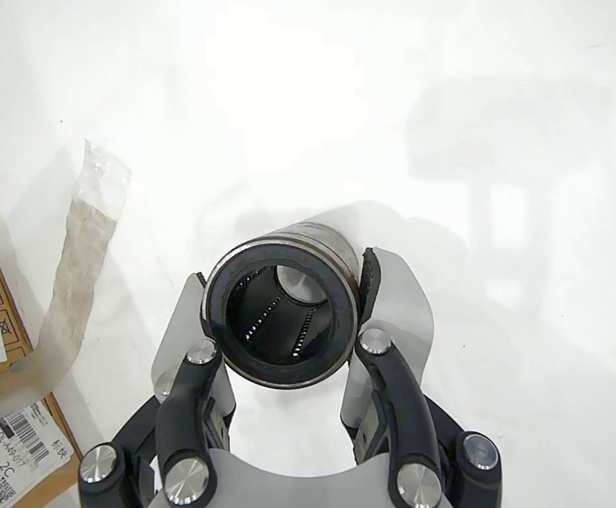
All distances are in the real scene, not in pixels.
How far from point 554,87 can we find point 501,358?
4.85 inches

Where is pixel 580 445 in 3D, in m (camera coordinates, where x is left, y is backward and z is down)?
(-0.130, -0.134, 0.092)

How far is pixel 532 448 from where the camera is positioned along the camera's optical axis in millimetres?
142

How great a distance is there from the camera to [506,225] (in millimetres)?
138

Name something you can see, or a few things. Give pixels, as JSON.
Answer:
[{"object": "hollow metal cylinder", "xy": [284, 315]}]

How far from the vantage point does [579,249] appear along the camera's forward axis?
12.9 cm

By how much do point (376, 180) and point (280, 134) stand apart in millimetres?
58

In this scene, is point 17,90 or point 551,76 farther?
point 17,90

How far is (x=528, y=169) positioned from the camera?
133 millimetres

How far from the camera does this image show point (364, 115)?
15.4cm

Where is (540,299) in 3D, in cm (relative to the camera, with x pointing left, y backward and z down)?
(-10.5, -13.6, 2.0)

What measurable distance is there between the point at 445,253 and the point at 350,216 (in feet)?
0.166

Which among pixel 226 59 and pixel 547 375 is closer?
pixel 547 375

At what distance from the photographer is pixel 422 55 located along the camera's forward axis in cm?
14.2

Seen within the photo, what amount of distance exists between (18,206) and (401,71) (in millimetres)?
315

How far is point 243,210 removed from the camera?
0.183 metres

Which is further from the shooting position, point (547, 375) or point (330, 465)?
point (330, 465)

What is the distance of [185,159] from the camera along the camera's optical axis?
193 mm
